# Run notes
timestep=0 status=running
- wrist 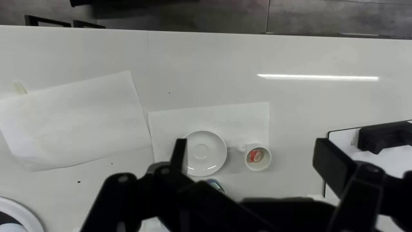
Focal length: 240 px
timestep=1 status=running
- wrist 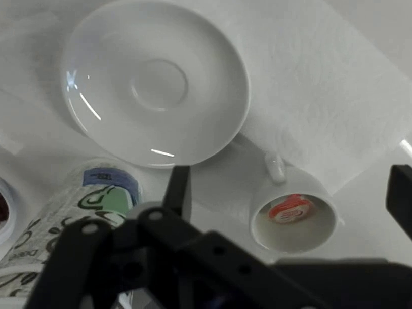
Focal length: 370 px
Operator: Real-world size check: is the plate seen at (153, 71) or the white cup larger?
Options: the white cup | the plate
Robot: the plate
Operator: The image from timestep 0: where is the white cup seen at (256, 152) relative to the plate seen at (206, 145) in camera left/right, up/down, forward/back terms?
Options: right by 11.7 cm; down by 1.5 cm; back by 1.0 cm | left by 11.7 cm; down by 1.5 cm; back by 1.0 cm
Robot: right by 11.7 cm; down by 1.5 cm; back by 1.0 cm
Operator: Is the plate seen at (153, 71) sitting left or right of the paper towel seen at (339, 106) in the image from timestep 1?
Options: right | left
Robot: left
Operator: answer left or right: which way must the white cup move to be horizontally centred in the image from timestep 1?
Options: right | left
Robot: left
